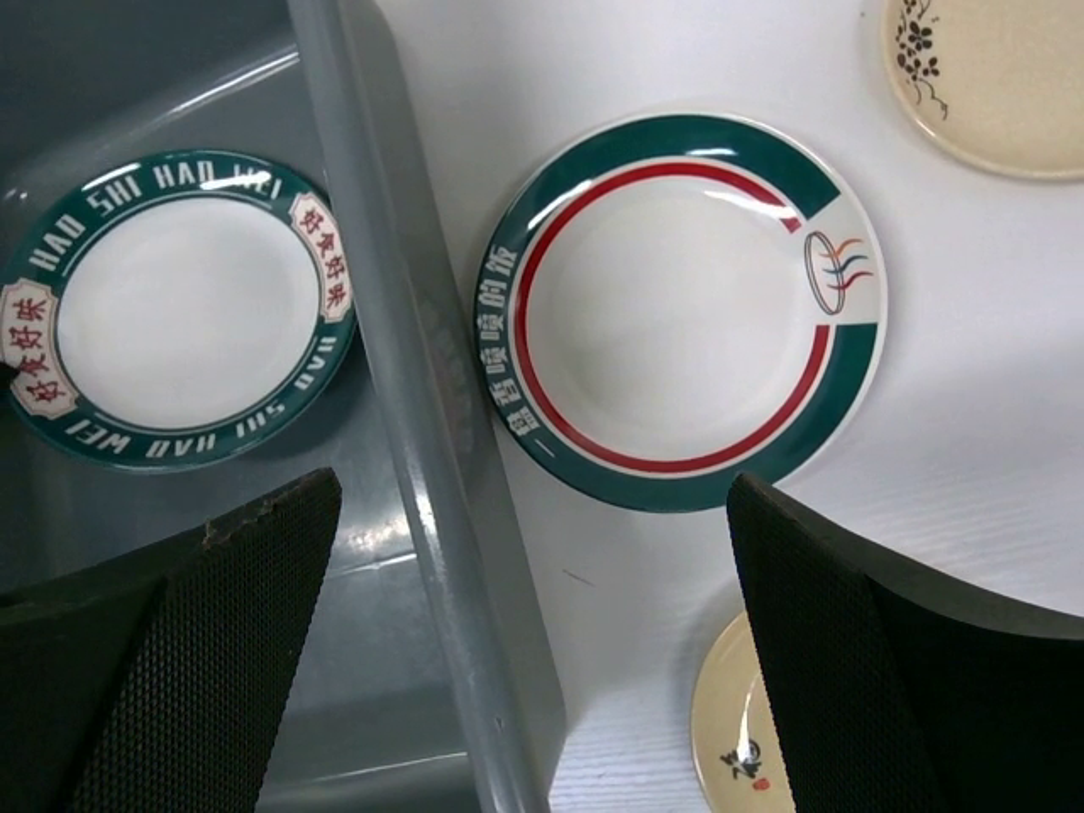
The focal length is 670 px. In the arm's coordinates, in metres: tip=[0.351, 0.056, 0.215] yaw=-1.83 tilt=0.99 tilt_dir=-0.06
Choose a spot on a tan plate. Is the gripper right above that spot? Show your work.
Tan plate: at (988, 71)
Where the gripper would land: (656, 472)
Offset right in the image ≈ 0.157 m
Offset up in the image ≈ 0.189 m
Image right, in the arm's axes = (cos(yaw), sin(yaw)) = (cos(-1.83), sin(-1.83)) = (-0.256, -0.967)
Image up, in the arm's axes = (-sin(yaw), cos(yaw)) = (0.967, -0.256)
Move = offset right × image right + offset up × image up = 0.157 × (-0.256, -0.967) + 0.189 × (0.967, -0.256) = (0.143, -0.200) m
Target = tip + move = (0.351, 0.056) + (0.143, -0.200) = (0.494, -0.144) m
Length of the move = √(0.143² + (-0.200)²) = 0.246 m
Lined up (within 0.02 m)? 0.246 ≥ 0.02, so no
